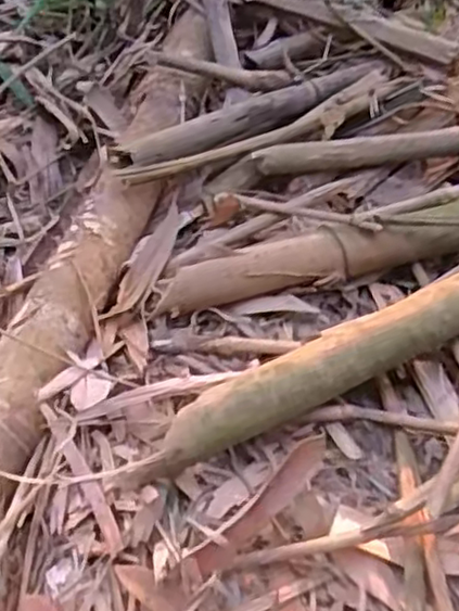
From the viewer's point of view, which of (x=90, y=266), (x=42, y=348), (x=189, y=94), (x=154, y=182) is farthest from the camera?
(x=189, y=94)

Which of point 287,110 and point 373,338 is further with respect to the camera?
point 287,110

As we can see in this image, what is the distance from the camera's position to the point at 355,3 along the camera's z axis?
95.2cm

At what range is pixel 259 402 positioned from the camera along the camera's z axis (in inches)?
21.84

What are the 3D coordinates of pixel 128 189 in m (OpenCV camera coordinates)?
(-0.104, -0.120, 0.748)

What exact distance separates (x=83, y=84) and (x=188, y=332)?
1.239 feet

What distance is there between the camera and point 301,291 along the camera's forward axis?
701 millimetres

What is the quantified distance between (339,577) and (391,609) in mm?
38

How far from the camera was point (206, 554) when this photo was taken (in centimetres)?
48.8

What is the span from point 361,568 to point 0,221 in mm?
509

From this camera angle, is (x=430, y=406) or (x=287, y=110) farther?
(x=287, y=110)

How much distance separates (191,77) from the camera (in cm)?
87.9

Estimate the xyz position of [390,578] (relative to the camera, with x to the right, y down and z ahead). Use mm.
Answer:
(109, 187, 513)

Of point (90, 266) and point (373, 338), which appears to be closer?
point (373, 338)

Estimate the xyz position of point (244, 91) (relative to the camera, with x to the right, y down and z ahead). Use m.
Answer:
(0.018, -0.253, 0.864)

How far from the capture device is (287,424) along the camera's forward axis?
588mm

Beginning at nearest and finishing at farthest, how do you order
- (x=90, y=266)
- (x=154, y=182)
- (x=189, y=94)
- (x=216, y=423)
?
(x=216, y=423)
(x=90, y=266)
(x=154, y=182)
(x=189, y=94)

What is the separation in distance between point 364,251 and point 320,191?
7.9 cm

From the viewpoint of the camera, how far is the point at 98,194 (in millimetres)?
746

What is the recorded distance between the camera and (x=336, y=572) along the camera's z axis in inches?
20.40

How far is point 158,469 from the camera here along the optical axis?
53.1 cm

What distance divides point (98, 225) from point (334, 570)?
38.3 centimetres

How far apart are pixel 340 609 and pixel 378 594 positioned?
0.028 m
